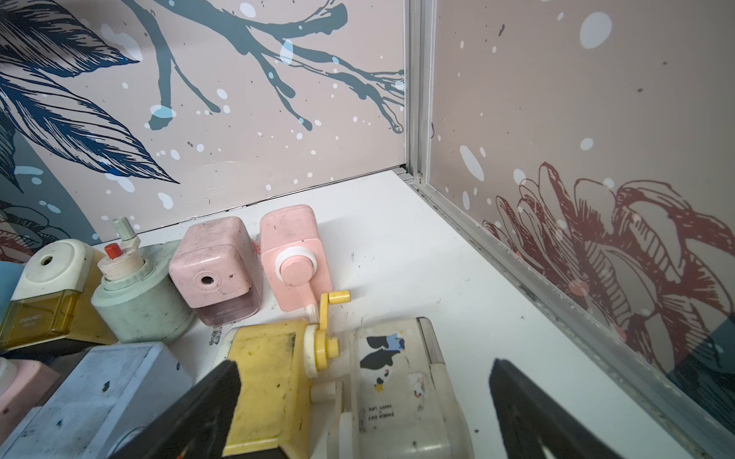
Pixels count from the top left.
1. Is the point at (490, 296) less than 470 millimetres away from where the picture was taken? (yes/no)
Yes.
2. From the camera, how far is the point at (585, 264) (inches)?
About 10.6 inches.
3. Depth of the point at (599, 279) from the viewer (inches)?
About 10.2 inches.
